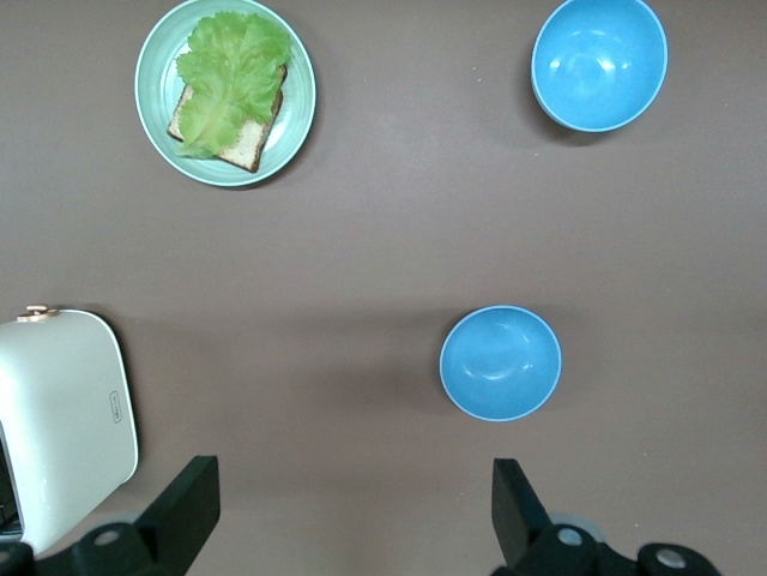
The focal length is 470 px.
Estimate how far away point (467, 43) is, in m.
0.508
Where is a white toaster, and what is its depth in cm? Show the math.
Pixel: (67, 426)
Edge pixels: (68, 310), (68, 531)
Apparent size = 531 - 310 = 221 px
Physical size: about 24.0 cm
Depth = focal length * physical size / apparent size = 470 * 24.0 / 221 = 51.0 cm
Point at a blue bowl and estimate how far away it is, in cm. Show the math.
Pixel: (601, 53)
Edge pixels: (531, 66), (666, 66)
Apparent size = 666 - 531 = 135 px
Physical size: about 13.1 cm
Depth = focal length * physical size / apparent size = 470 * 13.1 / 135 = 45.6 cm
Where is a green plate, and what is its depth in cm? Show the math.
Pixel: (158, 83)
Edge pixels: (136, 93), (315, 93)
Apparent size = 315 - 136 = 179 px
Physical size: about 20.0 cm
Depth = focal length * physical size / apparent size = 470 * 20.0 / 179 = 52.5 cm
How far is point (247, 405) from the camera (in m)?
0.583
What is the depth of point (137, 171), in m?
0.540
